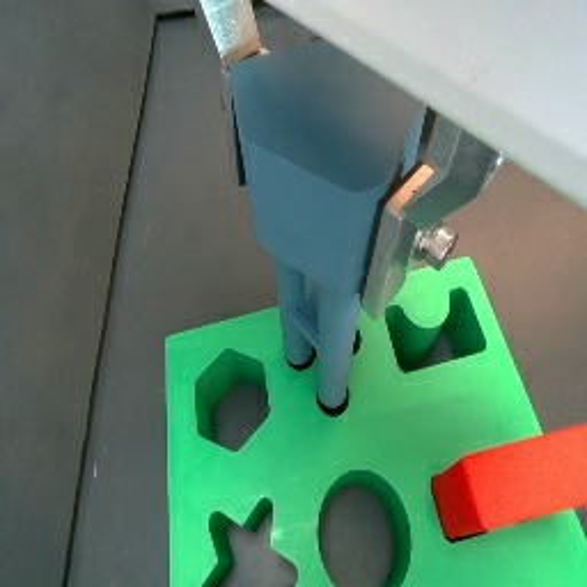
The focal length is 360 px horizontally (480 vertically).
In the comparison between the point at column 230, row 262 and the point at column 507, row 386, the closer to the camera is the point at column 507, row 386.
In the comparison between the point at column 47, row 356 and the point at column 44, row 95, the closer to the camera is the point at column 47, row 356.
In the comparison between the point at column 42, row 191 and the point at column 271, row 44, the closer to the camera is the point at column 42, row 191.
